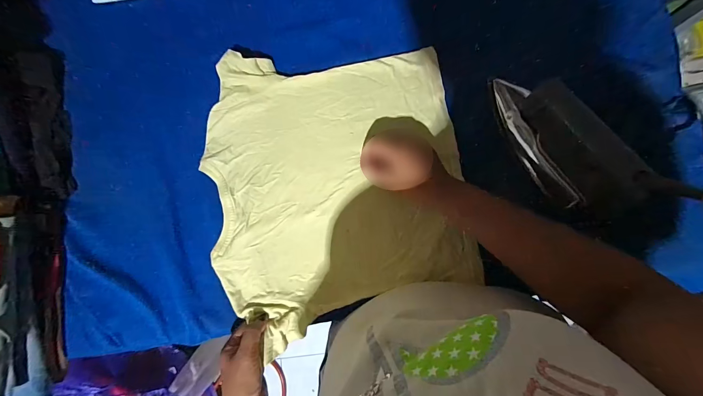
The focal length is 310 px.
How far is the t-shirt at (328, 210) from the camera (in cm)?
42.5
